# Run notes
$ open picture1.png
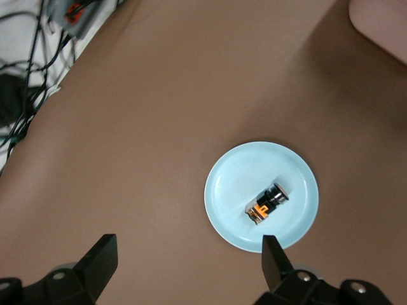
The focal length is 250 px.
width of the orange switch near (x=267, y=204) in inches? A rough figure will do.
1
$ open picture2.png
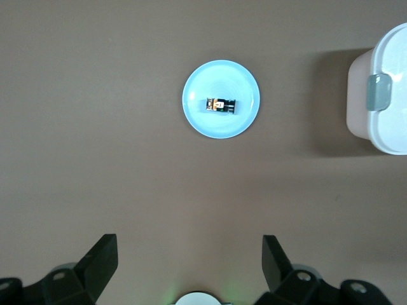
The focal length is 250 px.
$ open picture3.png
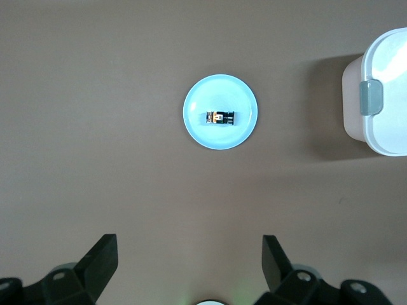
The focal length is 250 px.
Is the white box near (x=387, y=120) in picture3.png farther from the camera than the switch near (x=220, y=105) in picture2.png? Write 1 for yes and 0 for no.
0
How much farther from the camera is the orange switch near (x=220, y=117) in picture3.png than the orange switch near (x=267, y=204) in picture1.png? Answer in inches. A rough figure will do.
8
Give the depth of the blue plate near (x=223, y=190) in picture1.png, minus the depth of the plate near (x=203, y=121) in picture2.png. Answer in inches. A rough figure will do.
-8
